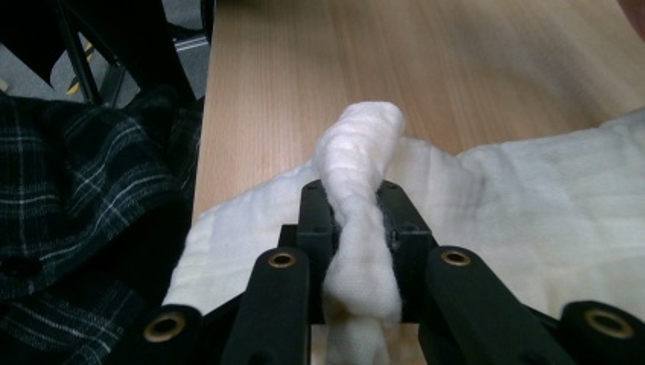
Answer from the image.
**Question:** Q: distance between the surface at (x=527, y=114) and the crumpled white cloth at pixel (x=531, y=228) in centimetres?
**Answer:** 7.2 centimeters

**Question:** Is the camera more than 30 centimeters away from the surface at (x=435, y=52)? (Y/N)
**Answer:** N

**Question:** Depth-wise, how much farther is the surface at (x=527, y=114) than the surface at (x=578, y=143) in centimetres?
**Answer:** 3.2 centimeters

